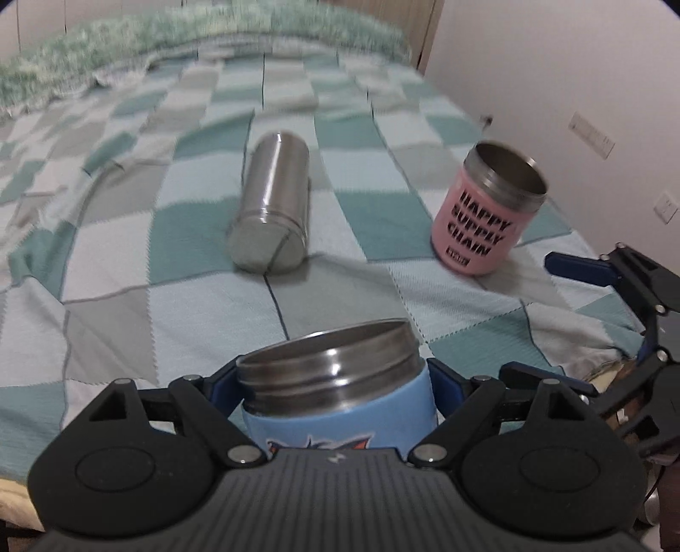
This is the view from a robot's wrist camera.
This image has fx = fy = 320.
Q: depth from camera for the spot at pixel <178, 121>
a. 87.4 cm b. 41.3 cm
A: b
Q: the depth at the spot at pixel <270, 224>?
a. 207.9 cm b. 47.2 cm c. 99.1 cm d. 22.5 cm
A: d
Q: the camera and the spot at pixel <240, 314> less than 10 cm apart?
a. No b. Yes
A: a
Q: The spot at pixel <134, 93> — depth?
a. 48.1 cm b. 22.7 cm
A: a
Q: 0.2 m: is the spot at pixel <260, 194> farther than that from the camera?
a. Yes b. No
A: a
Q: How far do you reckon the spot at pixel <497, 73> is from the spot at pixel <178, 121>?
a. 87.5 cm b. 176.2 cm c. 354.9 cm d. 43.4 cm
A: b
